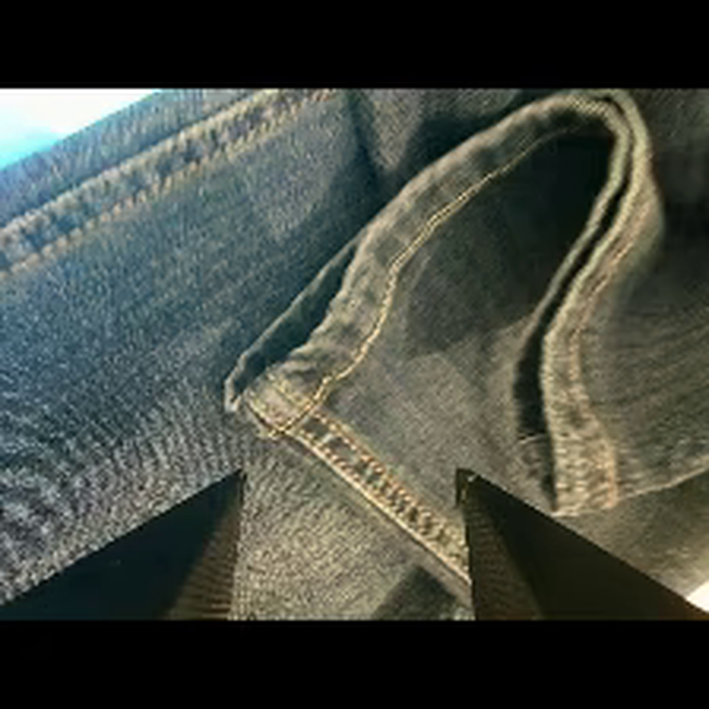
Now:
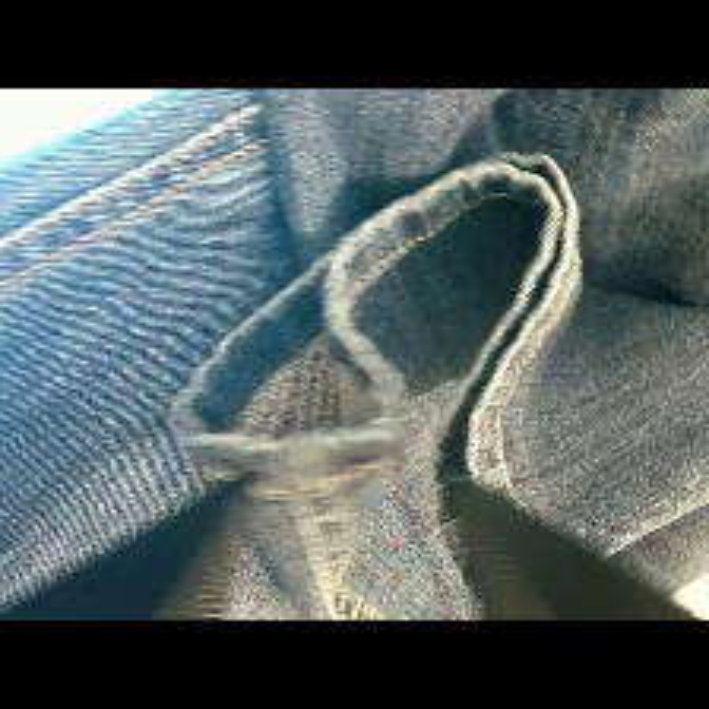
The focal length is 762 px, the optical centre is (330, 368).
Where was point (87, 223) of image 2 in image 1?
[193, 154]
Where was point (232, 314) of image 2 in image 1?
[323, 243]
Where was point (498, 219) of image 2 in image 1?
[570, 155]
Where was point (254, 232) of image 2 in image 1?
[340, 168]
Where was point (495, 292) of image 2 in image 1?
[569, 228]
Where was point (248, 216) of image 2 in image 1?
[334, 153]
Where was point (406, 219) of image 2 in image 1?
[481, 156]
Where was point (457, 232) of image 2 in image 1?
[530, 168]
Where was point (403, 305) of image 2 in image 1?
[480, 240]
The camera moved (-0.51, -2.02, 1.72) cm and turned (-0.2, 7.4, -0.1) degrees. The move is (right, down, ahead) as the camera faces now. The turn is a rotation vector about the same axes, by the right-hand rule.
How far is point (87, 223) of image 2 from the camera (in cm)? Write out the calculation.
Match in image 1: (193, 154)
Lens distortion: small
Without the rotation = (193, 154) rotated by (0.2, -7.4, 0.1) degrees = (89, 144)
Parallax in y = 144 − 223 = -79 px
Pixels from centre = 144 − 368 = -224 px
Depth = (focal length × move down − pixels from centre × move ahead) ÷ parallax = (762 × (-2.02) − (-224) × 1.72) ÷ (-79) = (-1539.24 − (-385.28)) ÷ (-79) = -1153.96 ÷ (-79) = 14.6 cm
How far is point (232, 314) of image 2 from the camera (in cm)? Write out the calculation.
Match in image 1: (323, 243)
Lens distortion: small
Without the rotation = (323, 243) rotated by (0.2, -7.4, 0.1) degrees = (224, 239)
Parallax in y = 239 − 314 = -75 px
Pixels from centre = 239 − 368 = -129 px
Depth = (focal length × move down − pixels from centre × move ahead) ÷ parallax = (762 × (-2.02) − (-129) × 1.72) ÷ (-75) = (-1539.24 − (-221.88)) ÷ (-75) = -1317.36 ÷ (-75) = 17.6 cm
